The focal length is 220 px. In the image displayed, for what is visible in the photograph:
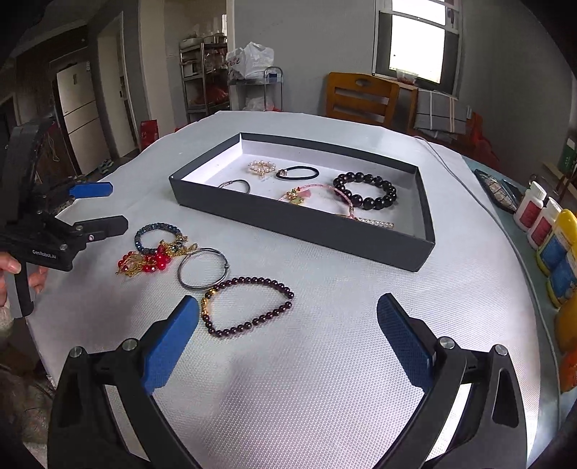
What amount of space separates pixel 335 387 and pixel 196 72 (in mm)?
2790

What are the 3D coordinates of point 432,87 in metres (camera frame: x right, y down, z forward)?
(0.831, -0.841, 0.831)

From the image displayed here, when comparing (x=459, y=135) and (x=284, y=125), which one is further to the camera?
(x=459, y=135)

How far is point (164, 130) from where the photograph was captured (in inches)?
78.91

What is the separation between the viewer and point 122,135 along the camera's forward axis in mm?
2331

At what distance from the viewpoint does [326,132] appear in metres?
0.473

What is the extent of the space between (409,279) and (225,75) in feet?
9.180

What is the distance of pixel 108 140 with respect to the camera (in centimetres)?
224.2

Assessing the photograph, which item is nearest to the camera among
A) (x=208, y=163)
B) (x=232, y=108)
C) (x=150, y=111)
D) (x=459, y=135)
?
(x=208, y=163)

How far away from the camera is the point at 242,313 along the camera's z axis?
163mm

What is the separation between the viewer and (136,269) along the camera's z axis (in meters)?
0.186

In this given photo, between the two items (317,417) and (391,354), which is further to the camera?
(391,354)

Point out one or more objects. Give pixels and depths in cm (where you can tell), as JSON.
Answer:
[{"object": "white refrigerator", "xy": [77, 104]}, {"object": "white plastic bag", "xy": [252, 59], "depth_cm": 92.0}]

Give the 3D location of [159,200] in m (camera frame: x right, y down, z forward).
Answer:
(-0.180, -0.052, 0.277)

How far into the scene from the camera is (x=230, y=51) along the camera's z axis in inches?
43.31

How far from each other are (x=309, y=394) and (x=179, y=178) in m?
0.270

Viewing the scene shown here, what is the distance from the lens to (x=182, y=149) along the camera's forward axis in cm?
41.6

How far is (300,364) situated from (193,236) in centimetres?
16.8
